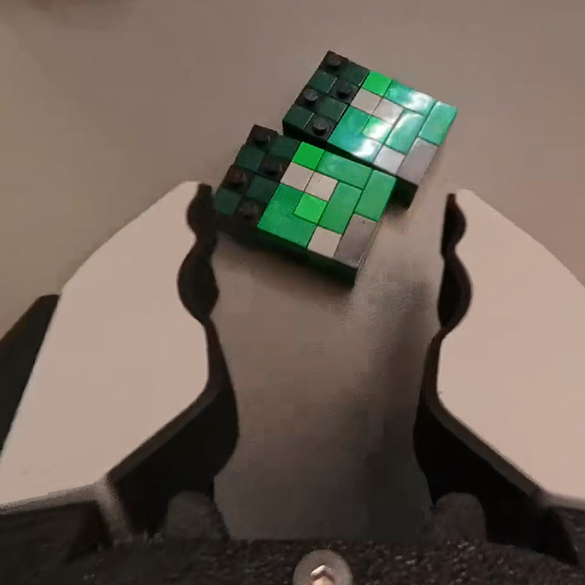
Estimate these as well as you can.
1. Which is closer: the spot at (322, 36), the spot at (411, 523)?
the spot at (411, 523)
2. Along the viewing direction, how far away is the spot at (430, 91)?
17.7 cm
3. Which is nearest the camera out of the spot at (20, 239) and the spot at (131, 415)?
the spot at (131, 415)
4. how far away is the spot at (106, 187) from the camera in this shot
17.3 cm
